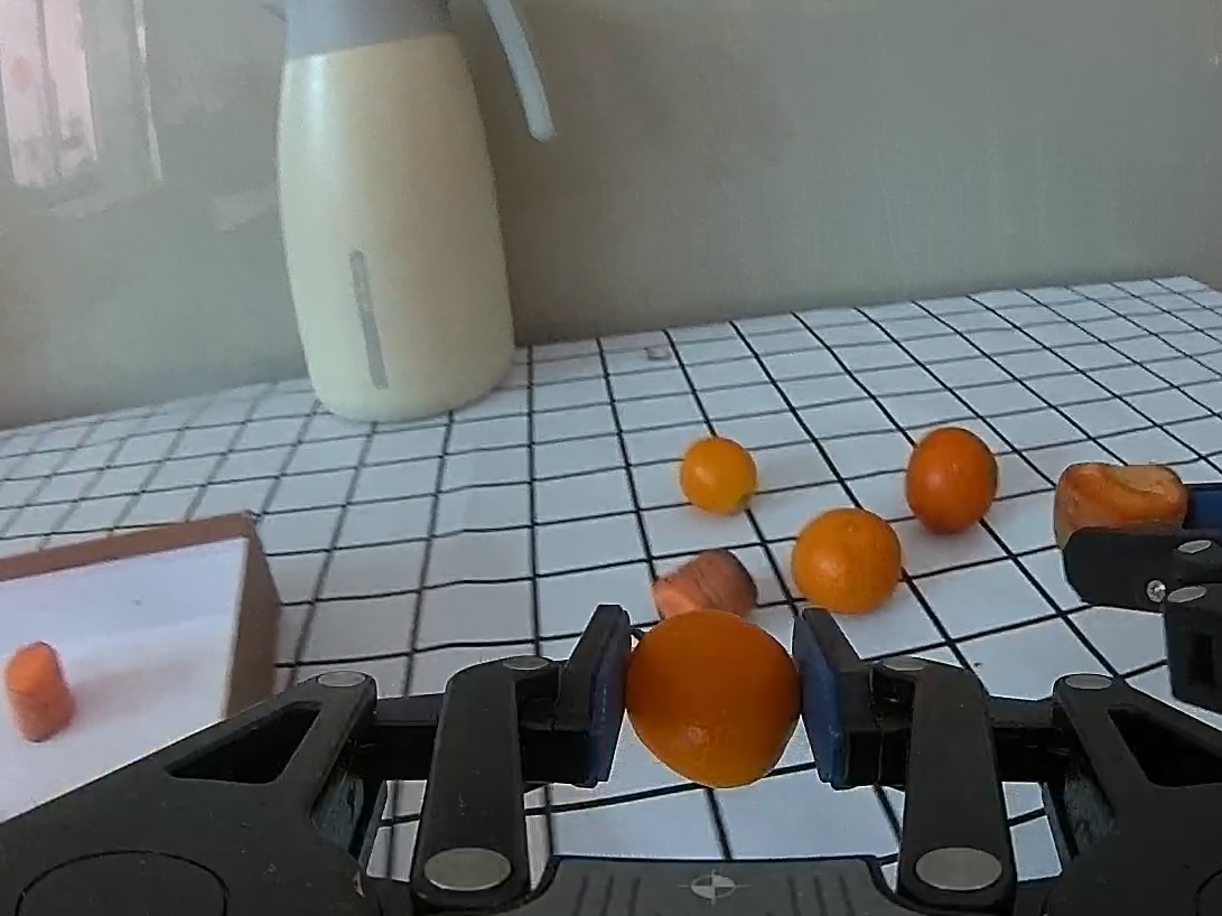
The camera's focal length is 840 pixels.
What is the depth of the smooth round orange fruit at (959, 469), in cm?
34.4
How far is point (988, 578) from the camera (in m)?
0.315
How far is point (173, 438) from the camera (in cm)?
46.0
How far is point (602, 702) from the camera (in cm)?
11.0
